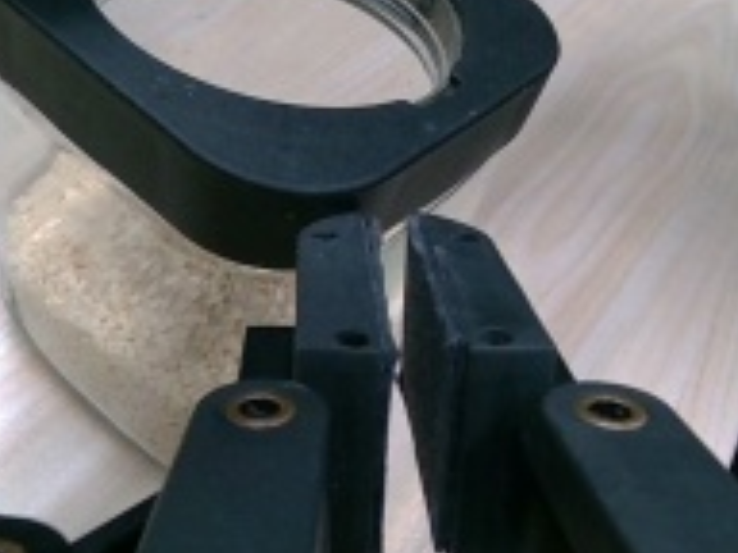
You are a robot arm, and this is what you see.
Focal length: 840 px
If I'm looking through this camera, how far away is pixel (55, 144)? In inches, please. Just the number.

5

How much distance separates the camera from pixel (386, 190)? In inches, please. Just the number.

4

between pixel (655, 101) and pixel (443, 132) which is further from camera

pixel (655, 101)

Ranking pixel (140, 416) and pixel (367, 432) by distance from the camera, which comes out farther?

pixel (140, 416)

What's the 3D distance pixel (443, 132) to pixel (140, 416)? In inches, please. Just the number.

3

